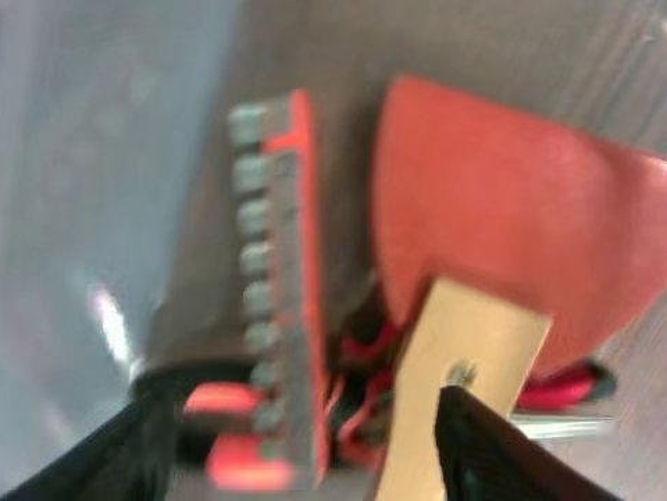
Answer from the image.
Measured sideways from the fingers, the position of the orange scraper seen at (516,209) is 56 millimetres right.
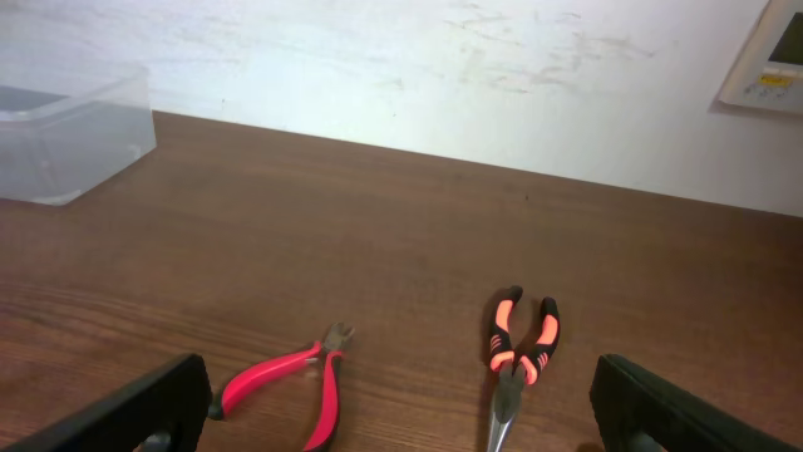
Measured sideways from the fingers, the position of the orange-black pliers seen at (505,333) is 82 millimetres right.
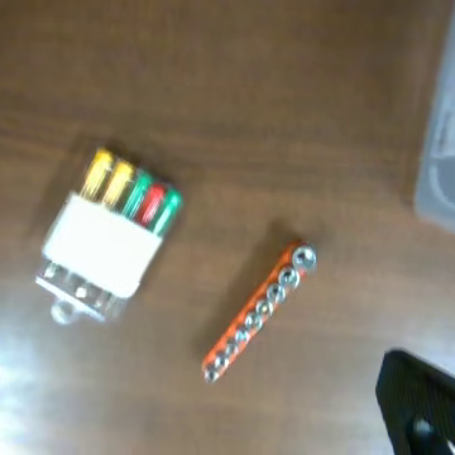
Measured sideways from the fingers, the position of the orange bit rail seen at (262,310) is 53 millimetres right.
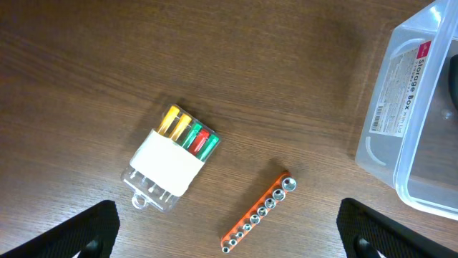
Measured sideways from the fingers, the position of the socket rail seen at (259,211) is 34 millimetres right.
